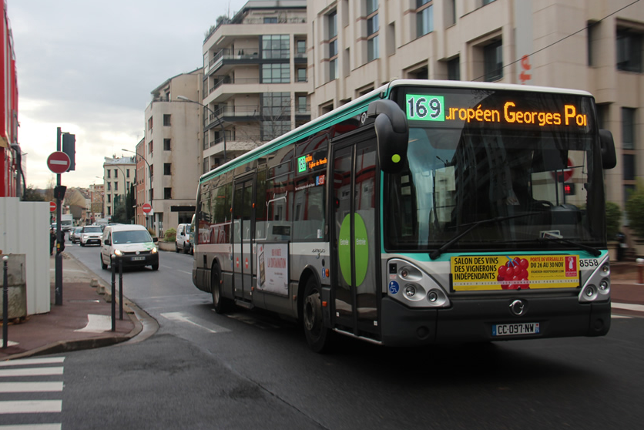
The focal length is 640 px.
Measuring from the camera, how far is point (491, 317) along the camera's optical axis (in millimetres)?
5947

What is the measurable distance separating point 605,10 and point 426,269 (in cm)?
1942

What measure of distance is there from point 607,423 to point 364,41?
100 feet

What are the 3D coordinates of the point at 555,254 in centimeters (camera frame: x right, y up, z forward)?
(228, -39, 624)

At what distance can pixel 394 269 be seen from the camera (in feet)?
19.6

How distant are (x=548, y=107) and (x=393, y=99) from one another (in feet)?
5.59

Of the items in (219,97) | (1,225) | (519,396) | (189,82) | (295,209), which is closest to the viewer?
(519,396)

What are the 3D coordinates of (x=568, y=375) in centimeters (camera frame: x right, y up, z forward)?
(249, -162, 645)

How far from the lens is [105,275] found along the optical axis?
23753 mm

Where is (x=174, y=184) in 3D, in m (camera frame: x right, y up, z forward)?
(-17.51, 3.61, 75.34)

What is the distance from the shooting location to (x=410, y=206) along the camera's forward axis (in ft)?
19.7

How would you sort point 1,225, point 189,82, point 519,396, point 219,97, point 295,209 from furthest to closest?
point 189,82 → point 219,97 → point 1,225 → point 295,209 → point 519,396

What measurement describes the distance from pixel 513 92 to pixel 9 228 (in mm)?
8757

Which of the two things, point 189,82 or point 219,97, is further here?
point 189,82

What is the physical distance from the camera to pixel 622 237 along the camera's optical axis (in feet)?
60.1

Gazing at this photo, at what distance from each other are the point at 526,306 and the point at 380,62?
26746mm

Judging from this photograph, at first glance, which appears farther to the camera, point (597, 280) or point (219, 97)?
point (219, 97)

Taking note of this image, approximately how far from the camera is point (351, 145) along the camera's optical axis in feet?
22.8

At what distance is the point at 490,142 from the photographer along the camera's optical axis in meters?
6.26

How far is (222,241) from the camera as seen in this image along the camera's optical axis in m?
12.5

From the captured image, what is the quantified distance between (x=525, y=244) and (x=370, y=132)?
1891mm

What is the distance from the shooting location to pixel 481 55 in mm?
24812
